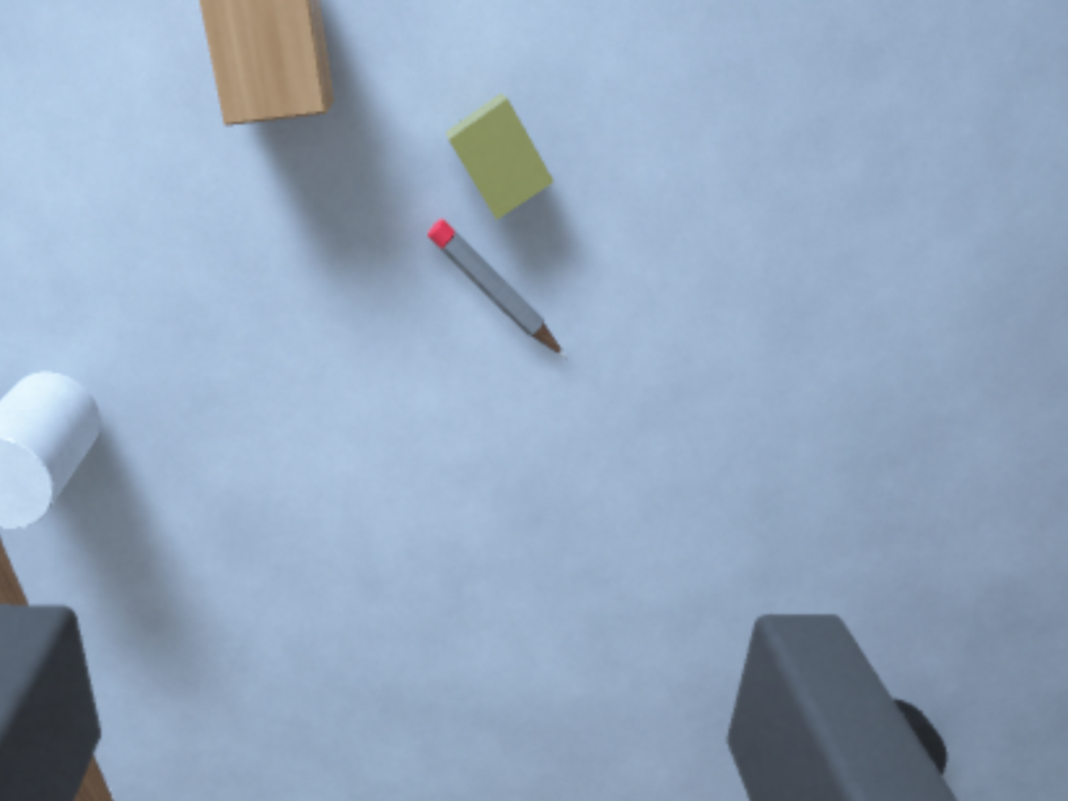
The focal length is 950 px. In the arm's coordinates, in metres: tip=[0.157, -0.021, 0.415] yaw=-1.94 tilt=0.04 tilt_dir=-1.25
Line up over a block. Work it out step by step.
Block: pixel (499, 156)
Going straight down, the gripper lands at: (400, 189)
Offset right in the picture ≈ 0.040 m
Offset up in the picture ≈ 0.016 m
Picture right, in the arm's axes = (cos(yaw), sin(yaw)) = (cos(-1.94), sin(-1.94)) = (-0.361, -0.933)
Picture up, in the arm's axes = (-sin(yaw), cos(yaw)) = (0.933, -0.361)
Move = offset right × picture right + offset up × picture up = 0.040 × (-0.361, -0.933) + 0.016 × (0.933, -0.361) = (0.000, -0.043) m
Goal = tip + move = (0.157, -0.021) + (0.000, -0.043) = (0.157, -0.064) m
Length of the move = √(0.000² + (-0.043)²) = 0.043 m
Lined up before moving (within 0.02 m)? 0.043 ≥ 0.02, so no
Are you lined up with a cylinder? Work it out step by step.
Cylinder: pixel (24, 452)
Going straight down, the gripper lands at: (400, 189)
Offset right in the picture ≈ -0.154 m
Offset up in the picture ≈ -0.091 m
Picture right, in the arm's axes = (cos(yaw), sin(yaw)) = (cos(-1.94), sin(-1.94)) = (-0.361, -0.933)
Picture up, in the arm's axes = (-sin(yaw), cos(yaw)) = (0.933, -0.361)
Move = offset right × picture right + offset up × picture up = -0.154 × (-0.361, -0.933) + (-0.091) × (0.933, -0.361) = (-0.029, 0.177) m
Goal = tip + move = (0.157, -0.021) + (-0.029, 0.177) = (0.128, 0.156) m
Length of the move = √((-0.029)² + 0.177²) = 0.179 m
Lined up (within 0.02 m)? 0.179 ≥ 0.02, so no
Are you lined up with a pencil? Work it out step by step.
Pencil: pixel (491, 283)
Going straight down, the gripper lands at: (400, 189)
Offset right in the picture ≈ 0.041 m
Offset up in the picture ≈ -0.039 m
Picture right, in the arm's axes = (cos(yaw), sin(yaw)) = (cos(-1.94), sin(-1.94)) = (-0.361, -0.933)
Picture up, in the arm's axes = (-sin(yaw), cos(yaw)) = (0.933, -0.361)
Move = offset right × picture right + offset up × picture up = 0.041 × (-0.361, -0.933) + (-0.039) × (0.933, -0.361) = (-0.051, -0.024) m
Goal = tip + move = (0.157, -0.021) + (-0.051, -0.024) = (0.106, -0.045) m
Length of the move = √((-0.051)² + (-0.024)²) = 0.056 m
Lined up (within 0.02 m)? 0.056 ≥ 0.02, so no
